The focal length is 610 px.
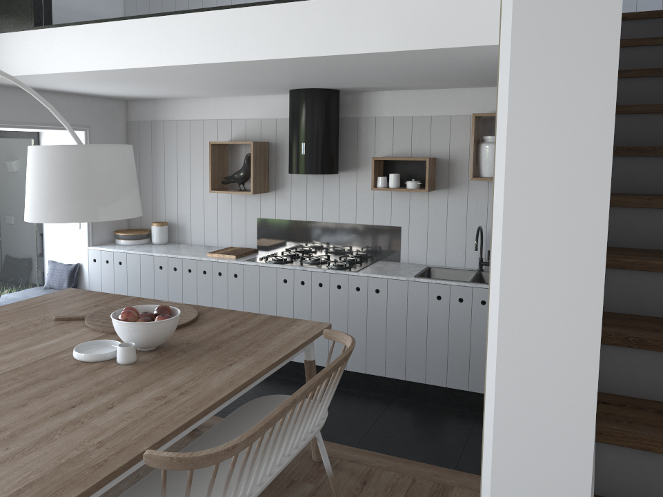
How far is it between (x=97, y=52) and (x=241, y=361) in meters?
2.21

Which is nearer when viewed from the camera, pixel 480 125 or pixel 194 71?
pixel 194 71

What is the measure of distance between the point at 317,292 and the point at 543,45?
3784 mm

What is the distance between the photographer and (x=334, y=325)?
15.6ft

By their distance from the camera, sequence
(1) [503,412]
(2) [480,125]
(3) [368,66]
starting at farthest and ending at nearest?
(2) [480,125]
(3) [368,66]
(1) [503,412]

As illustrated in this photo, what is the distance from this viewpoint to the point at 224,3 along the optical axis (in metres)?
3.34

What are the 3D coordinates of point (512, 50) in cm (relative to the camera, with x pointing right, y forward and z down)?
(33, 110, -36)

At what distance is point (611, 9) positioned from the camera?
1037 mm

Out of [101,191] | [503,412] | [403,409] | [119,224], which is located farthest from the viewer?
[119,224]

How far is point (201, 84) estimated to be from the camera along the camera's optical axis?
4443mm

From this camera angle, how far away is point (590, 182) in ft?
3.58

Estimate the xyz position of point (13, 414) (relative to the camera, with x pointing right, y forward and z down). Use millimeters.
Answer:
(-1101, 2088, 577)

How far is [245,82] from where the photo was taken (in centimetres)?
431

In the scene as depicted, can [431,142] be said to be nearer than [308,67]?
No

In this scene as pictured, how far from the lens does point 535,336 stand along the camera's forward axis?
45.8 inches

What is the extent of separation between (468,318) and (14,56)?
3569 mm

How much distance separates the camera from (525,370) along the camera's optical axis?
118cm

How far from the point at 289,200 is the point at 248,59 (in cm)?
222

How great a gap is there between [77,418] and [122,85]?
10.2ft

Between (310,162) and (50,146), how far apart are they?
9.17 feet

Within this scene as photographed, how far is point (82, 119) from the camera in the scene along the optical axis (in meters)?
5.39

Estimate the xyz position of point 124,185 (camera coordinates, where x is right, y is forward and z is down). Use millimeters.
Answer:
(-801, 2308, -242)

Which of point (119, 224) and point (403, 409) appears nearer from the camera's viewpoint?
point (403, 409)
